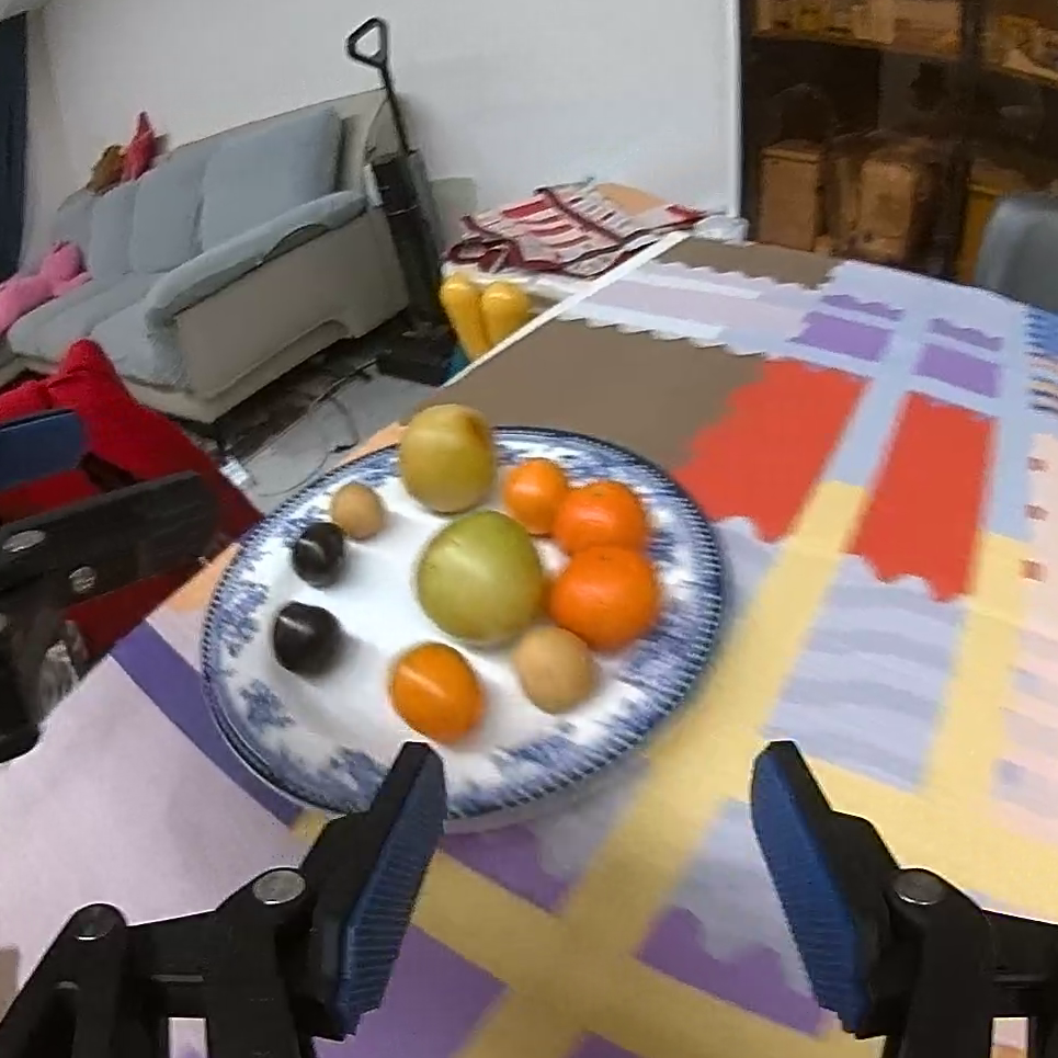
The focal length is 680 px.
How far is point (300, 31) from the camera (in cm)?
152.2
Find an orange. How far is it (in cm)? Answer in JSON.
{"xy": [609, 593], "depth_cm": 23.1}
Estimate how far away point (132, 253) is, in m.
2.211
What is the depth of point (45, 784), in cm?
20.8
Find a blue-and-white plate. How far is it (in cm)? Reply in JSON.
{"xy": [322, 737], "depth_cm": 21.8}
